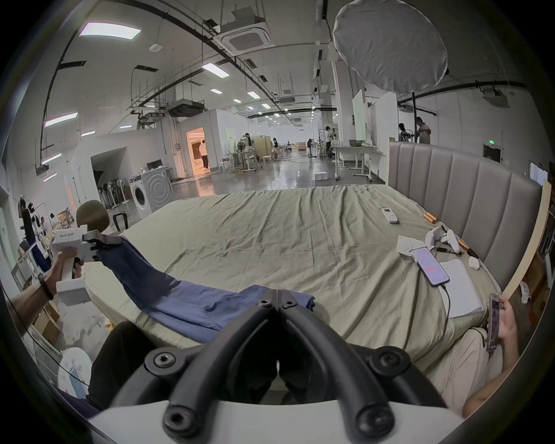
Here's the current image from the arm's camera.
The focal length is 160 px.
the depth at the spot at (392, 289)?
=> From the lens, the spot at (392, 289) is about 32.6 centimeters away.
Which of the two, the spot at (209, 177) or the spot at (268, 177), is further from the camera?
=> As for the spot at (209, 177) and the spot at (268, 177), the farther away is the spot at (209, 177).
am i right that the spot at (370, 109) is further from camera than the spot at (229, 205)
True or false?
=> True
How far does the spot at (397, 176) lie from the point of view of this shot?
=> Seen from the camera, the spot at (397, 176) lies at a depth of 91.1 centimeters.
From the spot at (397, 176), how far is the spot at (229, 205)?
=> From the spot at (397, 176) to the spot at (229, 205) it is 116.0 centimeters.
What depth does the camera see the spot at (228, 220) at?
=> The spot at (228, 220) is at a depth of 79.9 centimeters.
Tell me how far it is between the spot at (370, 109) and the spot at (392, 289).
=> Measured in 3D, the distance from the spot at (370, 109) to the spot at (392, 289) is 440.4 centimeters.
